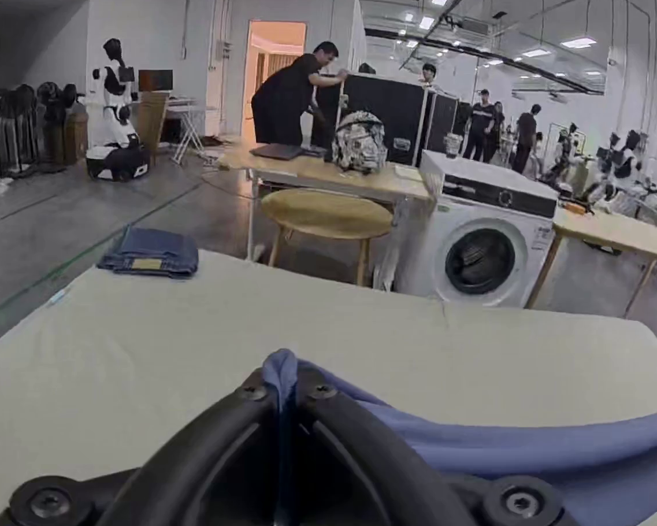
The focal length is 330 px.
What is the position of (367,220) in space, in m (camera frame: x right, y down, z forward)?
(0.220, -0.235, 1.835)

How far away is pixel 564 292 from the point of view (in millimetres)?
2508

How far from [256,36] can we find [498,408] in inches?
268.61

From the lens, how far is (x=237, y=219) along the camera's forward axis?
265.4 cm

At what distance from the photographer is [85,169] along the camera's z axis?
10.756 feet

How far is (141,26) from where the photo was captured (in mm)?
3735

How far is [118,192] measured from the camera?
277.2 cm

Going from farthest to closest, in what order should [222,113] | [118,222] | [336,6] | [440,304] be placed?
[222,113] > [336,6] > [118,222] > [440,304]

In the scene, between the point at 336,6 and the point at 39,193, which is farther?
the point at 336,6

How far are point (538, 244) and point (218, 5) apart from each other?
6171 millimetres

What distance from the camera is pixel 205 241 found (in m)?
2.223

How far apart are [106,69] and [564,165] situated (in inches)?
299.55

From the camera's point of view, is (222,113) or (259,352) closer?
(259,352)

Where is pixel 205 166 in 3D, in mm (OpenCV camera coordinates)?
(-1614, -1271, 3993)

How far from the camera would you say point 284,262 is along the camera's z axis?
2155mm

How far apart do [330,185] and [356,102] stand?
68.32 inches

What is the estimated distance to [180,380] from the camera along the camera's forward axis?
21.87 inches

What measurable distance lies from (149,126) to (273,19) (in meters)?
3.238

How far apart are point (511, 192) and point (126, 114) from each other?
361.0cm

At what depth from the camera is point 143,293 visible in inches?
28.85

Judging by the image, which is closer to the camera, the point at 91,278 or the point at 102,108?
the point at 91,278

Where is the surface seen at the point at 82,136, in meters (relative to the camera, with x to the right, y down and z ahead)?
(-3.354, -1.697, 3.417)

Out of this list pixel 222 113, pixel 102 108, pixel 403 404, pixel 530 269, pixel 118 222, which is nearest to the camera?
pixel 403 404
